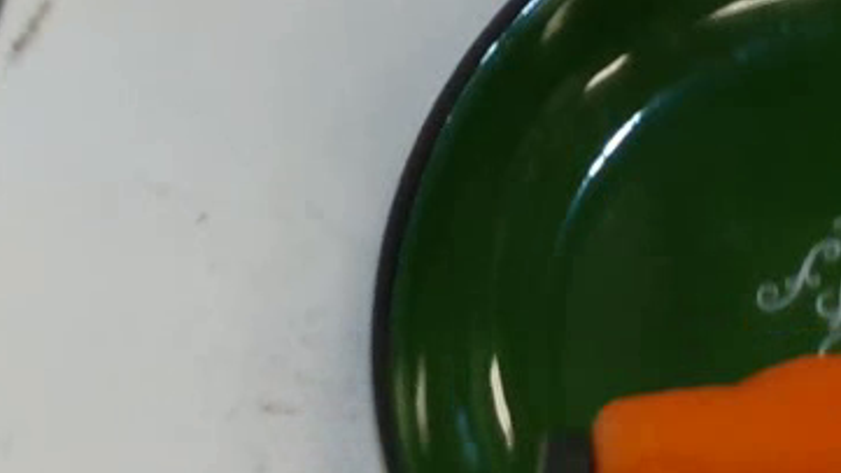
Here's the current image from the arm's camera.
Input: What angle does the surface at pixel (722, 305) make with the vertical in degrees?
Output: 87°
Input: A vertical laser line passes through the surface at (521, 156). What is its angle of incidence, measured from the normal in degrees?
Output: 36°
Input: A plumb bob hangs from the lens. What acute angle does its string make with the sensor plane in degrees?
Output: 72°
